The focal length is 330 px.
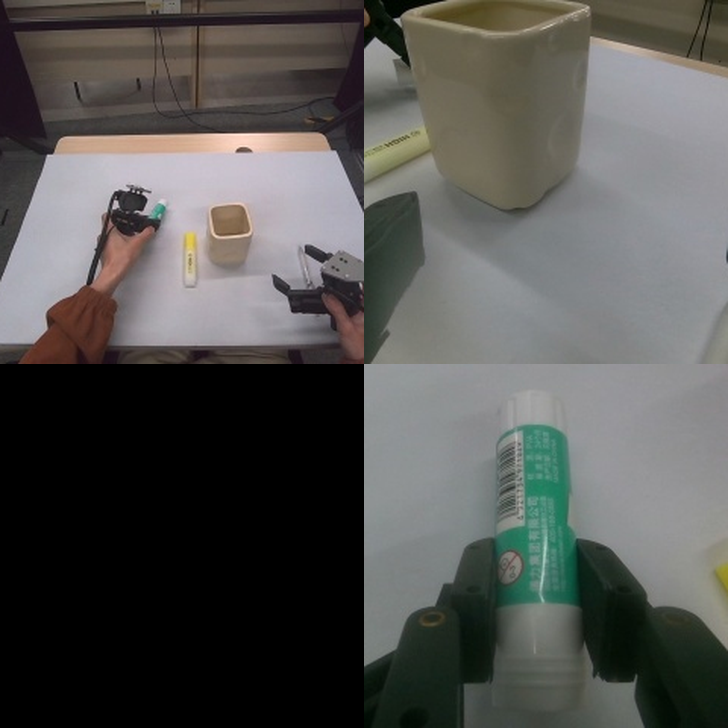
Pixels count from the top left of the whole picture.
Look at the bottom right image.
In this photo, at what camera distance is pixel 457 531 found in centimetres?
12.3

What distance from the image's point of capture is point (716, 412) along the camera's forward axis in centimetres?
17.2

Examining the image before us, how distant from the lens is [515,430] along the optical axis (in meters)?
0.097

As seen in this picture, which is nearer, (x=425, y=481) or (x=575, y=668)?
(x=575, y=668)

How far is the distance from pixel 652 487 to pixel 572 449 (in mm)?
38

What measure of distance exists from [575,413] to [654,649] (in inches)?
4.63

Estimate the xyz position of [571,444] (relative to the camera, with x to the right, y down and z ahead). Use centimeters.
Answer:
(1.0, -4.4, 14.7)

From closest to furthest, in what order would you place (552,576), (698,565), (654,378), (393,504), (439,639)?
(439,639) → (552,576) → (393,504) → (698,565) → (654,378)

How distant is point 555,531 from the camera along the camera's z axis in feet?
0.287

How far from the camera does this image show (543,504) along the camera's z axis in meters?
0.088

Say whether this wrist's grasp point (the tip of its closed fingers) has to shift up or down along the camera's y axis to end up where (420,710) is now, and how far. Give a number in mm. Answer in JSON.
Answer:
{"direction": "down", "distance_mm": 17}

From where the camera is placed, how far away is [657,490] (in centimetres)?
14.9

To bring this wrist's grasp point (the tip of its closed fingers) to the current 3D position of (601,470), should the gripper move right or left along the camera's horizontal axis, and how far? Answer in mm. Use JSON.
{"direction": "right", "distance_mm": 28}

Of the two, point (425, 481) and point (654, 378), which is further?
point (654, 378)

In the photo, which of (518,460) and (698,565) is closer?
(518,460)

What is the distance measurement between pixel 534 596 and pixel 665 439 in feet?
0.370

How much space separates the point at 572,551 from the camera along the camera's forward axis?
9.1 centimetres

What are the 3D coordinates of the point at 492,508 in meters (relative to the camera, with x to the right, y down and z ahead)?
(-0.022, -0.015, 0.129)

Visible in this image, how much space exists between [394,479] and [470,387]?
5.6cm

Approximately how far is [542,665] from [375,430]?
0.375 ft

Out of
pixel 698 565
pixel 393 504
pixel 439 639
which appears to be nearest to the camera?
pixel 439 639

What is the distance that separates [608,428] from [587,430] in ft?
0.034

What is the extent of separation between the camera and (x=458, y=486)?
0.422 ft

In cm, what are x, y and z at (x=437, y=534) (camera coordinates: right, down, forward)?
(-4.1, -0.4, 12.1)

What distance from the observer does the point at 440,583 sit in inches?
4.54

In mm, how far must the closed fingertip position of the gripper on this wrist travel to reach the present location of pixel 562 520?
30

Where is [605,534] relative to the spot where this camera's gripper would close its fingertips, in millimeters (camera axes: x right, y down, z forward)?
(29, -12, 23)
